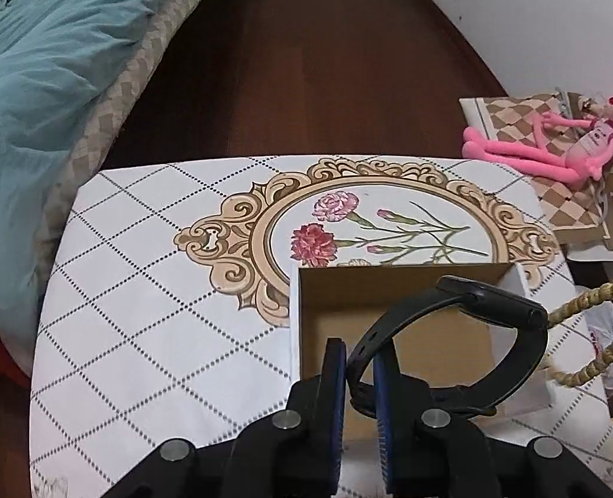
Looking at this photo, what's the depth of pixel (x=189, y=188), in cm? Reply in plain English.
Pixel (x=189, y=188) appears at a camera distance of 37.5 cm.
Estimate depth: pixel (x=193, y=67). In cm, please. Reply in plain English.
The camera is separated from pixel (x=193, y=67) by 126.5 cm.
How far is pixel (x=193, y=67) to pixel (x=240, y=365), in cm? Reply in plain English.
The actual distance between pixel (x=193, y=67) and pixel (x=240, y=365) is close to 133.7 cm.
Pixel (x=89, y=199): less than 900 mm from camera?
yes
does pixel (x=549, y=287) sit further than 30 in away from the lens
no
